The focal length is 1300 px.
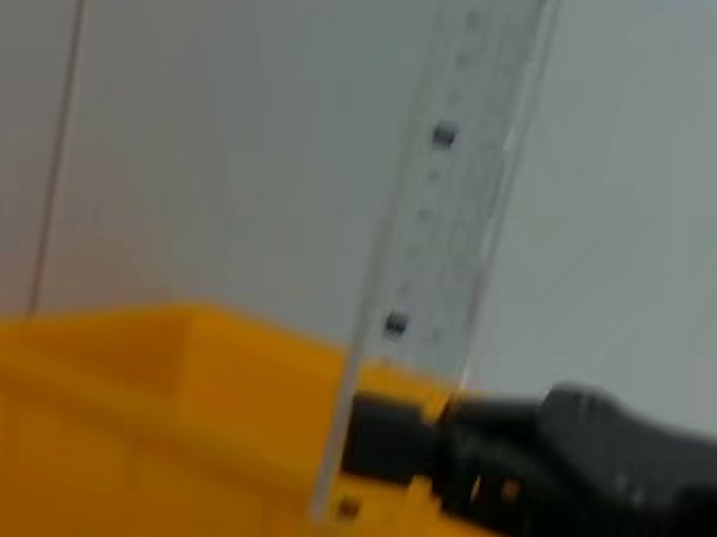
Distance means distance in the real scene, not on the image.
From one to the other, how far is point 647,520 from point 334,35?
0.411 meters

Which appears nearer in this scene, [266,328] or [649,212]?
[266,328]

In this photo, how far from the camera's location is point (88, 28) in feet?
1.718

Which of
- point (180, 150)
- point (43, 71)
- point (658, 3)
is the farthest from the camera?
point (658, 3)

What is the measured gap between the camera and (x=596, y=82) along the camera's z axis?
844 millimetres

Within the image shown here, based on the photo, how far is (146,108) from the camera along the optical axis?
1.862 ft

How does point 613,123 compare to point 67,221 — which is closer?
point 67,221

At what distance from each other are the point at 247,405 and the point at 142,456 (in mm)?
133

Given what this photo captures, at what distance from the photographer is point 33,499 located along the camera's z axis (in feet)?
1.640

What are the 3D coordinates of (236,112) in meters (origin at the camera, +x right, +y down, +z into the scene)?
(-0.058, -0.075, 0.621)

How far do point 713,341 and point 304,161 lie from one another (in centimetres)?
30.8

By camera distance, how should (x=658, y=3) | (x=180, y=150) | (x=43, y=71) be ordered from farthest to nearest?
(x=658, y=3) > (x=180, y=150) > (x=43, y=71)

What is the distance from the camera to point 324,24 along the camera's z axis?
2.157ft

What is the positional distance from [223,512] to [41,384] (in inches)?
3.54

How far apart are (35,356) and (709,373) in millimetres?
483

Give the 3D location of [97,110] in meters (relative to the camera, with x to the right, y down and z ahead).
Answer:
(-0.109, -0.066, 0.542)

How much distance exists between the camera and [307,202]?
69.8 centimetres

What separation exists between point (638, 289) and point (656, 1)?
0.612ft

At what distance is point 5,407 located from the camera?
50.1cm

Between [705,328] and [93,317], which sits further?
[705,328]

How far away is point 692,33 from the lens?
2.654ft

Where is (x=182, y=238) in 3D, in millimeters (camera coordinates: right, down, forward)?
(-83, -14, 617)

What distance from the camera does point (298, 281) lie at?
2.338 ft
